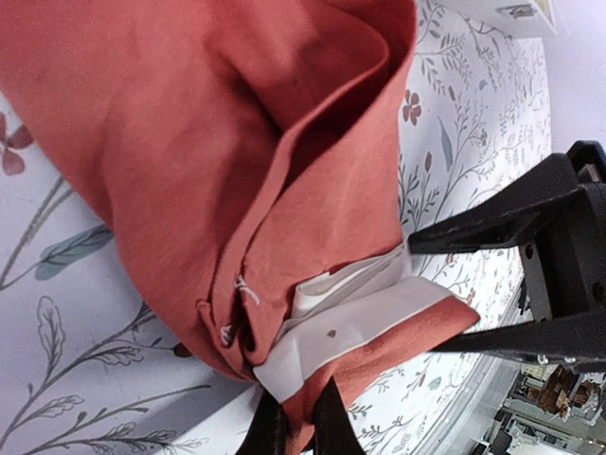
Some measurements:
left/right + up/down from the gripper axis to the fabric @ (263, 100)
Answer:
Left: 0.9 centimetres, up: 8.2 centimetres.
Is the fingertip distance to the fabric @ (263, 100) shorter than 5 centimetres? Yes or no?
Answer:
No.
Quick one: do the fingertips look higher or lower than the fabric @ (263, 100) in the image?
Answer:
Lower.
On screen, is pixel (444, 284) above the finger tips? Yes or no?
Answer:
Yes.
